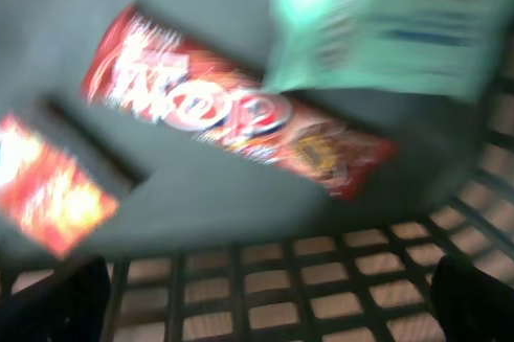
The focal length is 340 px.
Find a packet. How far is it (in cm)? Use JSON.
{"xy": [158, 76], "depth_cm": 17.6}
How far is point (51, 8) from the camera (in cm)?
17.0
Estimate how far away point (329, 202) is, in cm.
23.8
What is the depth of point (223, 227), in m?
0.23
